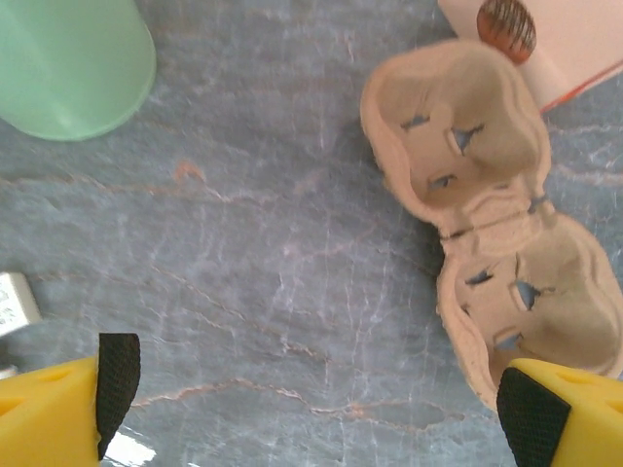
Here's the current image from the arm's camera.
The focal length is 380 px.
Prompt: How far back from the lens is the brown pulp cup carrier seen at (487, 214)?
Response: 8.4 inches

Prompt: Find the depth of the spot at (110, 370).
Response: 3.4 inches

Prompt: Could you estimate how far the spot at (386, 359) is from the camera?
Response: 9.4 inches

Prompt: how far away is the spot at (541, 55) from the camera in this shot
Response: 8.7 inches

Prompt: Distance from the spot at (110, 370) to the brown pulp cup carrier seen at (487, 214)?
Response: 7.8 inches

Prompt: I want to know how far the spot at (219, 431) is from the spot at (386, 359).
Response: 4.3 inches

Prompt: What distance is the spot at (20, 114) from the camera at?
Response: 8.0 inches

